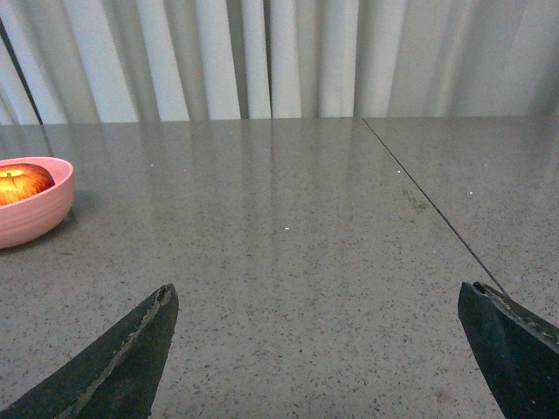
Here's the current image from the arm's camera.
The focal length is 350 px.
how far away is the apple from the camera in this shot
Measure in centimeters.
34.6 cm
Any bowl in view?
yes
